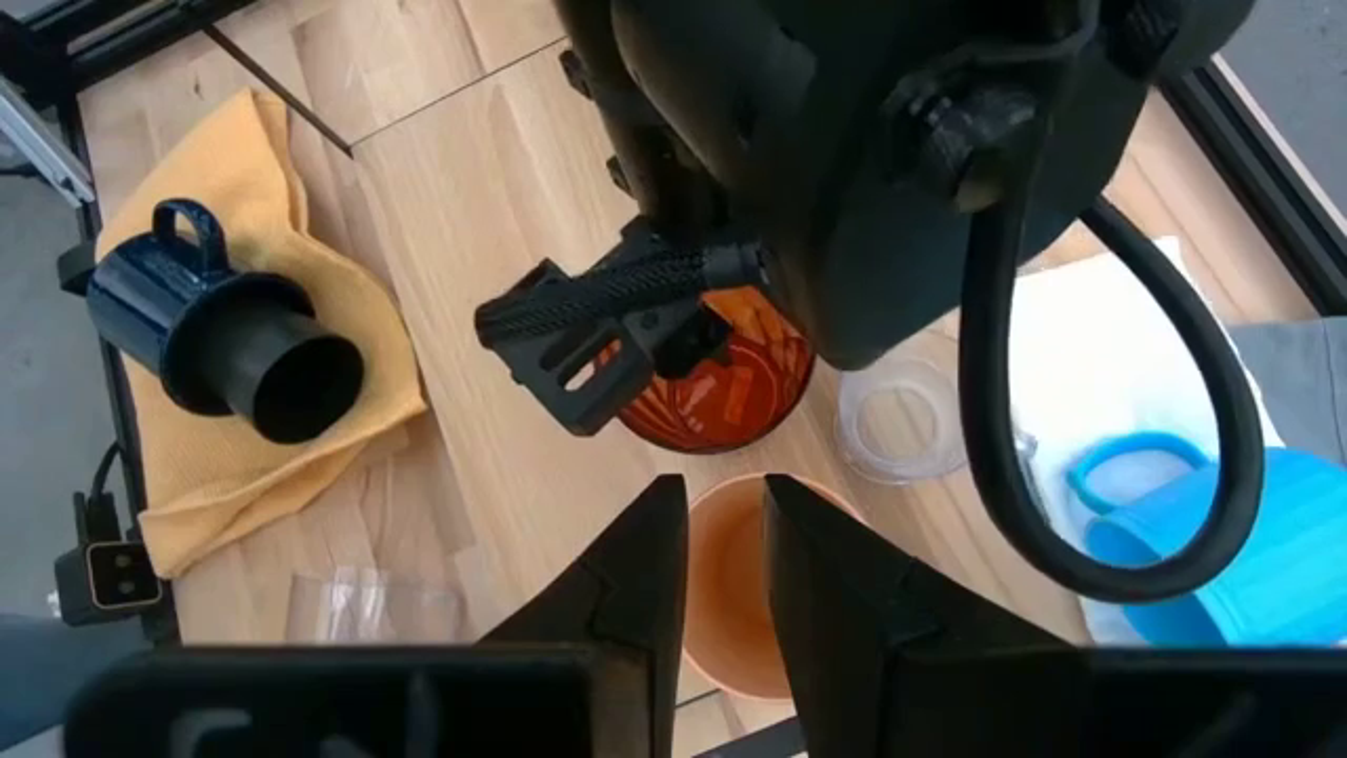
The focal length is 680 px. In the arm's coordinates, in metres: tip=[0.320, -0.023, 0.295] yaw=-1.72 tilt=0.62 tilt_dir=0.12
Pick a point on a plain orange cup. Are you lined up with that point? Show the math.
Plain orange cup: at (737, 580)
Spot straight below the gripper: (787, 535)
Offset right in the image ≈ -0.013 m
Offset up in the image ≈ -0.018 m
Image right, in the arm's axes = (cos(yaw), sin(yaw)) = (cos(-1.72), sin(-1.72)) = (-0.149, -0.989)
Image up, in the arm's axes = (-sin(yaw), cos(yaw)) = (0.989, -0.149)
Move = offset right × image right + offset up × image up = -0.013 × (-0.149, -0.989) + (-0.018) × (0.989, -0.149) = (-0.016, 0.016) m
Target = tip + move = (0.320, -0.023) + (-0.016, 0.016) = (0.304, -0.007) m
Distance to move = √((-0.016)² + 0.016²) = 0.023 m
Lined up (within 0.02 m)? 0.023 ≥ 0.02, so no
